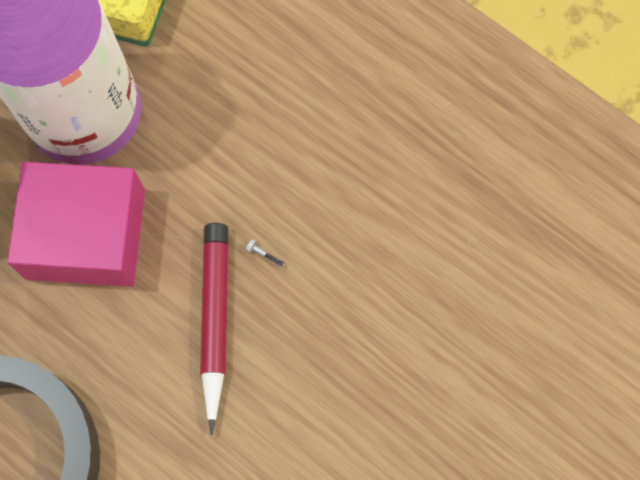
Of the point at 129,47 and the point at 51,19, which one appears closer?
the point at 51,19

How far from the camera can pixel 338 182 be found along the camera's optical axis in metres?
0.66

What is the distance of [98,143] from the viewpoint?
644 mm

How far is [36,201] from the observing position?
62.3cm

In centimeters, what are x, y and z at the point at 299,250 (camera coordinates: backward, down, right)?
(-64.9, 0.6, -1.1)

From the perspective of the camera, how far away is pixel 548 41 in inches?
65.36

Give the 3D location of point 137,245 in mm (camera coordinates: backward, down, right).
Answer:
(-649, 3, -96)

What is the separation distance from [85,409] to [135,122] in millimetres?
157

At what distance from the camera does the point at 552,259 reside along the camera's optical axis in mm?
644

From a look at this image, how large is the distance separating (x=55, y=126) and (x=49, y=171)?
2.8 centimetres

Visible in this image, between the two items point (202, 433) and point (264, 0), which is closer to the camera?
point (202, 433)

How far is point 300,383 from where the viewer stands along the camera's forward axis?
630 mm

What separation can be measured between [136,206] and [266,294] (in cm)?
8.2

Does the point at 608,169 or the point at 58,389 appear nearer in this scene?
the point at 58,389

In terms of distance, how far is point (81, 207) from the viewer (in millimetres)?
622

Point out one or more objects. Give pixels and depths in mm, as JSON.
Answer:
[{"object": "block", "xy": [77, 224], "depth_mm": 619}]

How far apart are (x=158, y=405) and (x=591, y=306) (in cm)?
22.9

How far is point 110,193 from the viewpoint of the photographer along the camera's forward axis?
62.3cm
